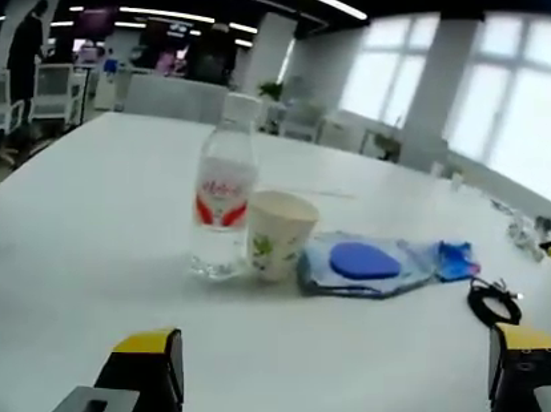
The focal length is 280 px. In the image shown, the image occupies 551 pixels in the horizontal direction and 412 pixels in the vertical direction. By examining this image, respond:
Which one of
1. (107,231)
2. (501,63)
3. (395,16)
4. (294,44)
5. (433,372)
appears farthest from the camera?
(294,44)

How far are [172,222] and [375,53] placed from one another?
4403 millimetres

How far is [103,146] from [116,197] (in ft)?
0.91

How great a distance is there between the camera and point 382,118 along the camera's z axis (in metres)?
3.50

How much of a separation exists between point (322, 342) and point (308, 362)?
0.097 ft

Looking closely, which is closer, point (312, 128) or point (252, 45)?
point (312, 128)

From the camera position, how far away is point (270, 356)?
8.09 inches

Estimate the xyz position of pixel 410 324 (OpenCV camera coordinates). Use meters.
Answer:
(0.145, 0.133, 0.267)

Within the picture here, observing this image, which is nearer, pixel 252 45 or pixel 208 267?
pixel 208 267

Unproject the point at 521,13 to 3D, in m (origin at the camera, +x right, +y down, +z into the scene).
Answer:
(2.319, -2.029, 1.508)

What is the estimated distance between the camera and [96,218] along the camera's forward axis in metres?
0.32

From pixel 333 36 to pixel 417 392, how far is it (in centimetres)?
595.9

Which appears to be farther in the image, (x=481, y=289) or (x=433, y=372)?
(x=481, y=289)

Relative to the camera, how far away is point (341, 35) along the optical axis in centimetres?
462.7

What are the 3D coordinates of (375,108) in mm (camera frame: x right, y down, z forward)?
(1371, -1395, 3632)

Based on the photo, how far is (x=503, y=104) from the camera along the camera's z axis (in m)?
1.86

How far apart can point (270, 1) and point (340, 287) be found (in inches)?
217.44

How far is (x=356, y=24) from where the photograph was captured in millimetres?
4195

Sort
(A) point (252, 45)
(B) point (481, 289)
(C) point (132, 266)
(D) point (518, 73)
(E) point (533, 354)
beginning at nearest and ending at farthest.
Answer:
(E) point (533, 354), (C) point (132, 266), (B) point (481, 289), (D) point (518, 73), (A) point (252, 45)

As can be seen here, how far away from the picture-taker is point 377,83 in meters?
3.65

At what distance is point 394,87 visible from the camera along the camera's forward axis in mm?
3315

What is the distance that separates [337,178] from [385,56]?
12.226 feet

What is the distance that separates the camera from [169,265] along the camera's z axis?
0.923 feet
